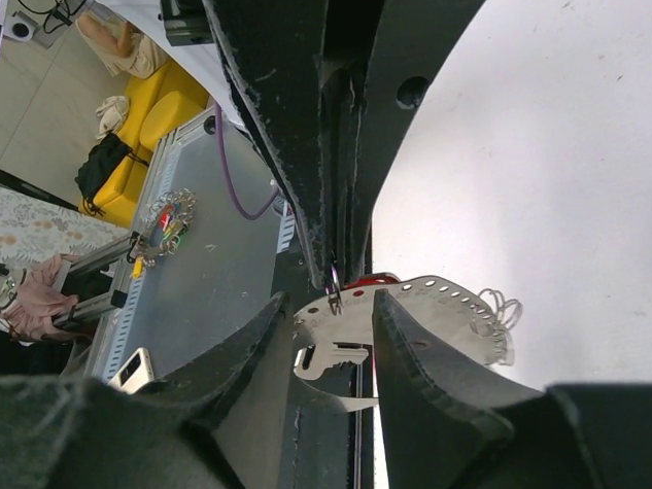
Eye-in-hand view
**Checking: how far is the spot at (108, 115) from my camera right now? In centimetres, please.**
approximately 260.6 cm

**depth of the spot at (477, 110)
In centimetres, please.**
approximately 49.5 cm

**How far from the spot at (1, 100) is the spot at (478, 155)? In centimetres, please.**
approximately 268.1 cm

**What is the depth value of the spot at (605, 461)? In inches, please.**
approximately 1.1 in

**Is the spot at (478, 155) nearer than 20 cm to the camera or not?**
no

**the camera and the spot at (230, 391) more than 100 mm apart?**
no

